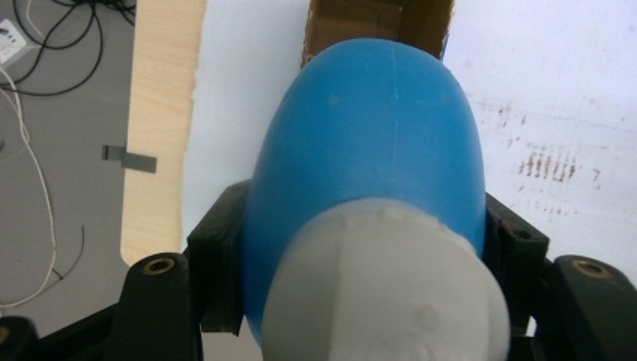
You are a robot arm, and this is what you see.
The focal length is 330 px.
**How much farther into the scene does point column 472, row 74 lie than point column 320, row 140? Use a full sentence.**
How much farther point column 472, row 74 is than point column 320, row 140 from the camera: 31.4 cm.

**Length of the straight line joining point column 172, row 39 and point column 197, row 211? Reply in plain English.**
Straight-line distance, point column 172, row 39 to point column 197, row 211: 20.3 cm.

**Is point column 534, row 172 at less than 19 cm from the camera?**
No.

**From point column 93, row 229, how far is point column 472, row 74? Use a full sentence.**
As the crow flies, point column 93, row 229 to point column 472, row 74 is 110.7 cm.

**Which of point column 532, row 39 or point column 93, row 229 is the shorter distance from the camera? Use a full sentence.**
Point column 532, row 39 and point column 93, row 229 differ in depth, and the closer of them is point column 532, row 39.

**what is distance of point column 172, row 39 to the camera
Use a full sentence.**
Along the camera's viewing axis, point column 172, row 39 is 37.2 cm out.

